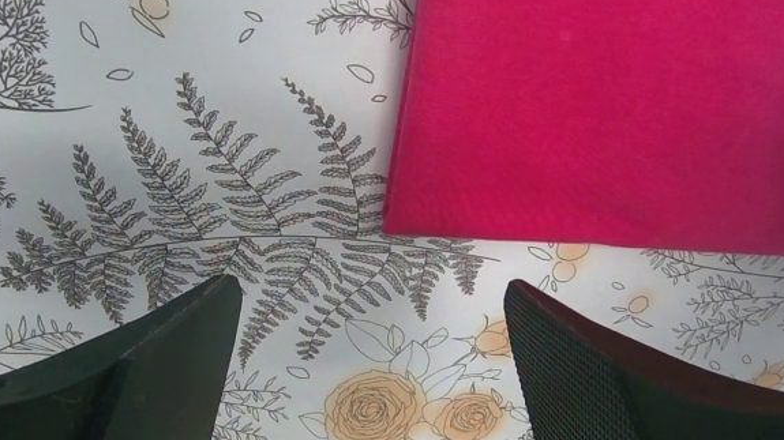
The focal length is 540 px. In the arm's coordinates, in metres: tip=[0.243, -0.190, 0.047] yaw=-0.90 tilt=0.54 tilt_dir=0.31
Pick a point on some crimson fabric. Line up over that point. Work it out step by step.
Crimson fabric: at (611, 86)
Where the gripper would land: (349, 245)
Error right in the image ≈ 0.079 m
Error up in the image ≈ 0.052 m
Image right, in the arm's axes = (cos(yaw), sin(yaw)) = (cos(-0.90), sin(-0.90)) = (0.622, -0.783)
Image up, in the arm's axes = (-sin(yaw), cos(yaw)) = (0.783, 0.622)
Move = error right · image right + error up · image up = 0.079 · (0.622, -0.783) + 0.052 · (0.783, 0.622) = (0.090, -0.030) m
New position = tip + move = (0.243, -0.190) + (0.090, -0.030) = (0.333, -0.220) m
Distance to move = √(0.090² + (-0.030)²) = 0.095 m
Lined up to begin with (within 0.02 m)? 0.095 ≥ 0.02, so no
